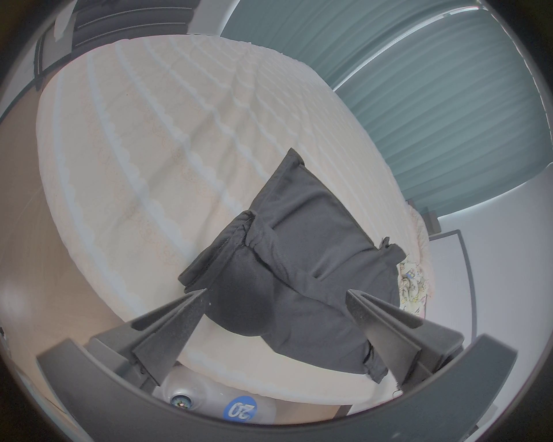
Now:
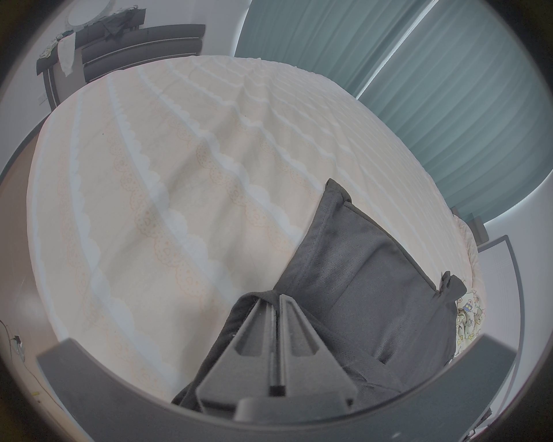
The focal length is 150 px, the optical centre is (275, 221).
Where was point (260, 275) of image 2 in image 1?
[244, 193]
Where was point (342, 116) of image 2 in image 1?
[312, 105]
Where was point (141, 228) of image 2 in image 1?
[172, 159]
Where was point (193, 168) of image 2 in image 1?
[204, 129]
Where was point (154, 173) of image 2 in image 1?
[178, 128]
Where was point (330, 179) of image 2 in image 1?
[291, 148]
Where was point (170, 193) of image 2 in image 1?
[191, 141]
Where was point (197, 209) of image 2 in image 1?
[208, 152]
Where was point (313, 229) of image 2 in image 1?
[277, 173]
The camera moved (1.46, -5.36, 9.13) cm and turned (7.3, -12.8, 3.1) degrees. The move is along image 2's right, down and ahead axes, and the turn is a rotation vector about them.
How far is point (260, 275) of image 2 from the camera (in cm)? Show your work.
Same point in image 1: (244, 193)
Lens distortion: small
Corrected for the turn = (244, 193) rotated by (-7.3, 12.8, -3.1) degrees = (277, 214)
Parallax in y = 214 - 275 = -61 px
Pixels from centre = 214 - 221 = -7 px
Depth = (focal length · move down - pixels from centre · move ahead) / parallax = (150 · (-5.36) - (-7) · 9.13) / (-61) = (-804 - (-63.91)) / (-61) = -740.09 / (-61) = 12.1 cm
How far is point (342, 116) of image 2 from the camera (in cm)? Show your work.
Same point in image 1: (312, 105)
Lens distortion: too large to triangulate
Depth ≈ 37.5 cm
